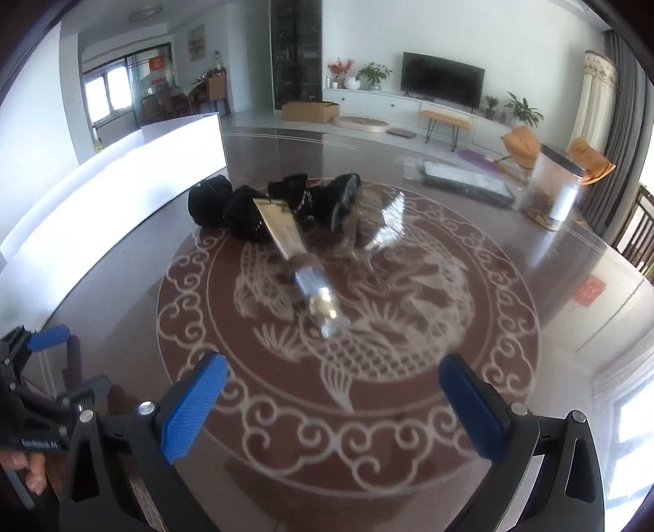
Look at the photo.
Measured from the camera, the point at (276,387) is 0.145 metres away.
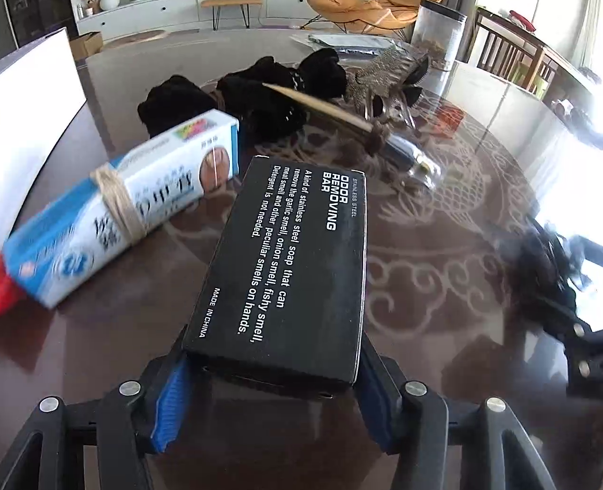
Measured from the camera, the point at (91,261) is 0.125 metres away.
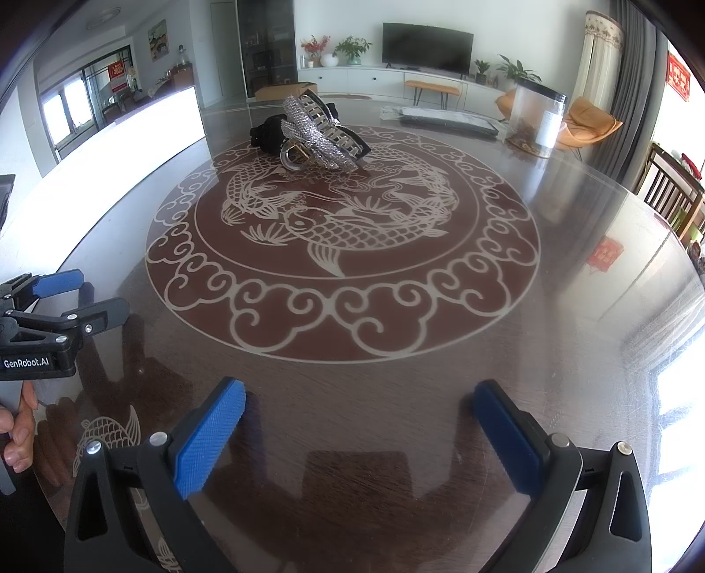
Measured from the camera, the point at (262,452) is 0.098 metres away.
